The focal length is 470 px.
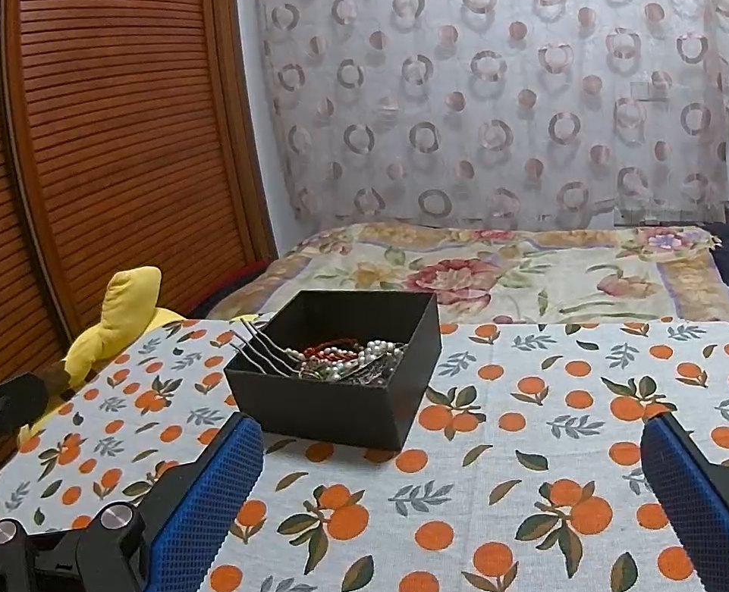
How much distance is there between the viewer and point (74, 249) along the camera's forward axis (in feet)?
2.834

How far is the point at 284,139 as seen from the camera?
2327 mm

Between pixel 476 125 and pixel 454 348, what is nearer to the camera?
pixel 454 348

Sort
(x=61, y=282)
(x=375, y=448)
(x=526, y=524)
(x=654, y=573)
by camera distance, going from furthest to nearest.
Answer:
(x=61, y=282) > (x=375, y=448) > (x=526, y=524) > (x=654, y=573)

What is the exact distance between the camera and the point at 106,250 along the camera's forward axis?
952 millimetres

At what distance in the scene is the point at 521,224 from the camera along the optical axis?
6.924 ft

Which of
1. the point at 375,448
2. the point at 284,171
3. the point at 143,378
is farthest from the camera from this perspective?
the point at 284,171

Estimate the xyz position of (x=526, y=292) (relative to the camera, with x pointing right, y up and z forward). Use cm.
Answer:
(38.5, 0.7, 107.3)

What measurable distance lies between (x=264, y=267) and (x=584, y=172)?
145.6 cm

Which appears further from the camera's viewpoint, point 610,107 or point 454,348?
point 610,107

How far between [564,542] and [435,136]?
2071 mm

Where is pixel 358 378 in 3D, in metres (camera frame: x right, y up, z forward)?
(-0.005, -0.057, 0.319)

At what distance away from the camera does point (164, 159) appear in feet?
3.674

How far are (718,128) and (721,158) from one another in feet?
0.474

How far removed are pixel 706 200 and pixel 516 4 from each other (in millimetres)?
1259

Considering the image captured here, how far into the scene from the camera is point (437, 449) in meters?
0.294

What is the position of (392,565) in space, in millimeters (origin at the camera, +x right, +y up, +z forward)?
(9, -144, 220)

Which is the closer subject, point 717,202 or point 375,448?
point 375,448

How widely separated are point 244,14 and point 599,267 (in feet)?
7.007

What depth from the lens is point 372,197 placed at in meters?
2.305

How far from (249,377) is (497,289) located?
0.902 metres

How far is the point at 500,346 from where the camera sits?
38.7 cm

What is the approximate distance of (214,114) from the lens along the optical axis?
1300 mm
